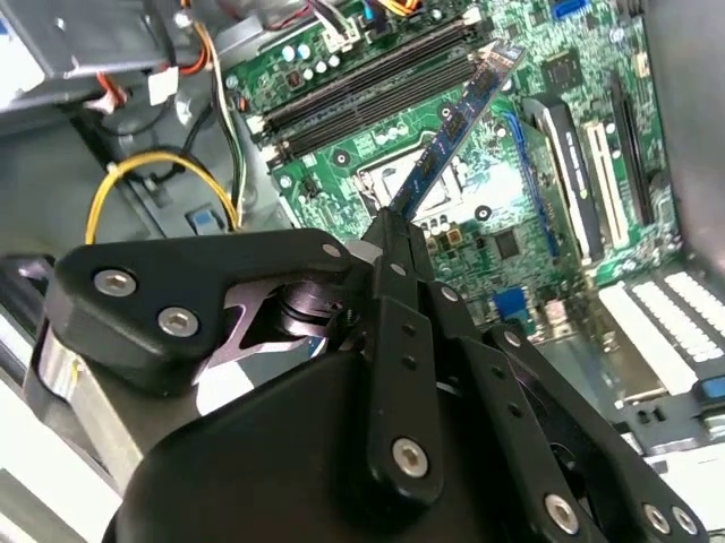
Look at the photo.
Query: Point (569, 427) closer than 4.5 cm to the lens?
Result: No
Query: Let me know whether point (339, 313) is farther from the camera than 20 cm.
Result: No
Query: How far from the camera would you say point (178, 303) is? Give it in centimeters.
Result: 7.8 cm
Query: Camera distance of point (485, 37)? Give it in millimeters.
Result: 261 mm
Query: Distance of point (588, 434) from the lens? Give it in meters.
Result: 0.097 m
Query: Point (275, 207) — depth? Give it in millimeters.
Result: 329 mm
